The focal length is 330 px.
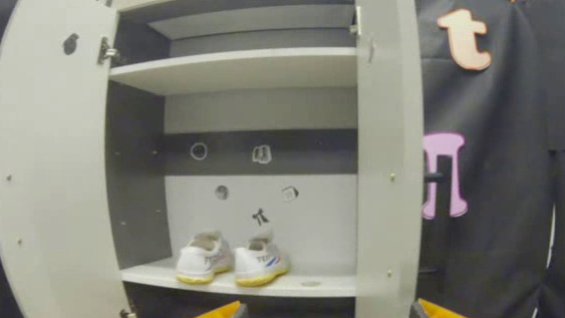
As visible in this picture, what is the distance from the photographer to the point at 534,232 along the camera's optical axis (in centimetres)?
85.3

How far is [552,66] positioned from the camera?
80.0 centimetres

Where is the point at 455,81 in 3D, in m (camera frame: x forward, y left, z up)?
(0.935, -0.566, 0.308)

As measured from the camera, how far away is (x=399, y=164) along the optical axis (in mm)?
217

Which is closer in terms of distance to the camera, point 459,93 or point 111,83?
point 111,83

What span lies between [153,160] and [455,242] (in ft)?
3.116

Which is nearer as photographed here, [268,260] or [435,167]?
[268,260]

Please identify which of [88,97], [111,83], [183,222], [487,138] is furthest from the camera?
[487,138]

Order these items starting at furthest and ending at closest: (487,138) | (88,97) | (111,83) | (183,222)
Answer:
1. (487,138)
2. (183,222)
3. (111,83)
4. (88,97)

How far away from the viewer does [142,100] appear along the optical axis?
2.263 feet

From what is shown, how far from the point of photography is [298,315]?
0.706 meters

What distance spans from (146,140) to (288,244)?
44.5 cm

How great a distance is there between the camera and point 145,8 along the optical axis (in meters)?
0.562

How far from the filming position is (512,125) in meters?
0.891

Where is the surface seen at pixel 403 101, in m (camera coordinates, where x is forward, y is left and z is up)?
(0.204, -0.081, 0.046)

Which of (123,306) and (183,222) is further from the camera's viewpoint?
(183,222)

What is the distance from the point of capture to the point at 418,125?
20.3cm

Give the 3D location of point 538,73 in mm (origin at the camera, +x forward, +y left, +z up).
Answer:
(873, -930, 396)

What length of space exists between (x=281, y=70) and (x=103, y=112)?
35.9cm

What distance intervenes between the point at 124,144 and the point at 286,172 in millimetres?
378

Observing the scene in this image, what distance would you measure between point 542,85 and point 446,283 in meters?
0.908

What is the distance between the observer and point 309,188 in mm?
748

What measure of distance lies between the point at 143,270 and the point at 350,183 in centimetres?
51.4
